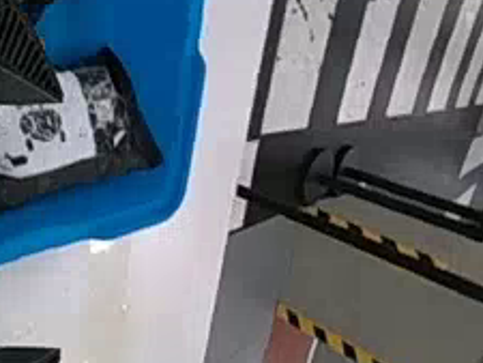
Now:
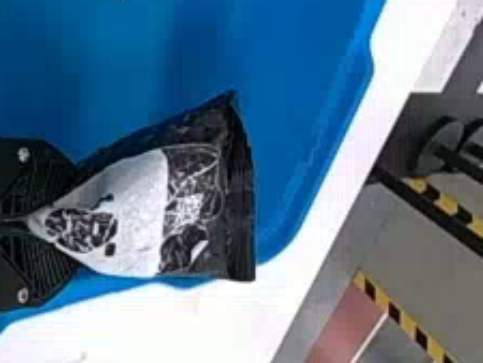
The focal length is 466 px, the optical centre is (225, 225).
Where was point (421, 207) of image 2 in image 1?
[319, 227]
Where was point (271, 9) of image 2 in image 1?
[130, 36]
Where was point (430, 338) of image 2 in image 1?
[357, 348]
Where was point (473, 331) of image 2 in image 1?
[390, 330]
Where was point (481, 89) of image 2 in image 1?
[339, 120]
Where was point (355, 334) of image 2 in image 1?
out of view
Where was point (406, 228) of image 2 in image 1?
[310, 253]
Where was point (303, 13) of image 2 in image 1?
[152, 35]
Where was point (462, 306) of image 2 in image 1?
[375, 309]
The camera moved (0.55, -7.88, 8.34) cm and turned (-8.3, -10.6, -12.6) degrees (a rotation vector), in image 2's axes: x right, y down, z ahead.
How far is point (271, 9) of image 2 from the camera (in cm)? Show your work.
In image 1: (130, 36)
Lens distortion: small
Without the rotation = (130, 36) rotated by (8.3, 10.6, 12.6) degrees = (267, -53)
Parallax in y = -53 - 9 = -62 px
Pixels from centre = -53 - 225 = -278 px
Depth = (focal length * move down - pixels from centre * move ahead) / parallax = (466 * (-7.88) - (-278) * 8.34) / (-62) = (-3672.08 - (-2318.52)) / (-62) = -1353.56 / (-62) = 21.8 cm
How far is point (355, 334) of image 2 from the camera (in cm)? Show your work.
In image 1: out of view, so can't triangulate
Estimated depth: about 351.9 cm
